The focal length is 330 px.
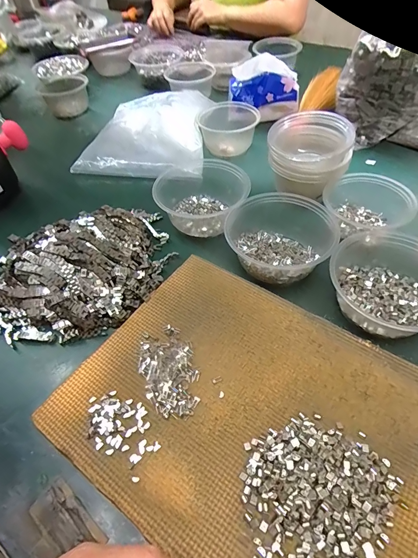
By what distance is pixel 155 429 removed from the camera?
12.31 inches

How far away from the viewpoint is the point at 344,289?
0.393 meters

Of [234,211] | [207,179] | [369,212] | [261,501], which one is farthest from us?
[207,179]

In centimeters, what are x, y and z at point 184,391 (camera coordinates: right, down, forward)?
(-2.5, 11.2, 33.3)

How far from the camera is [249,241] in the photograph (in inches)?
17.31

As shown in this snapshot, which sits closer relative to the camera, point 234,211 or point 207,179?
point 234,211

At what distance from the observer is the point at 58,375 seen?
1.187ft

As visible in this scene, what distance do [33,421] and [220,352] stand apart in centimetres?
19.6

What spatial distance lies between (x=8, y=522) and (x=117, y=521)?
9.1cm

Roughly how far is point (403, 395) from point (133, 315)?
11.72 inches

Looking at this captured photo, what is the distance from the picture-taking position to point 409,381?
0.332 metres

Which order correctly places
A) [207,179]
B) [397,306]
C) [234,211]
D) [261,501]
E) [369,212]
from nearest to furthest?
[261,501]
[397,306]
[234,211]
[369,212]
[207,179]

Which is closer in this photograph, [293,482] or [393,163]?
[293,482]

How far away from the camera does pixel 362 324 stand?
0.362 m

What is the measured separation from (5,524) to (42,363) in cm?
14.5

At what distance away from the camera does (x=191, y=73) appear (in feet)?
2.840

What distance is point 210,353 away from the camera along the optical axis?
0.361 meters

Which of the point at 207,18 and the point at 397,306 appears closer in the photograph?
the point at 397,306

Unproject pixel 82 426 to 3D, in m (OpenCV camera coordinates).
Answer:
(-0.119, 0.139, 0.314)

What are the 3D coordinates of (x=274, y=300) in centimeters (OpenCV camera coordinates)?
(8.0, 2.6, 40.2)

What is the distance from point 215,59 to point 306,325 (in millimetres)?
698

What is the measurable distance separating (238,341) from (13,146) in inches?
19.11

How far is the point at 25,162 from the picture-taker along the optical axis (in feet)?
1.887
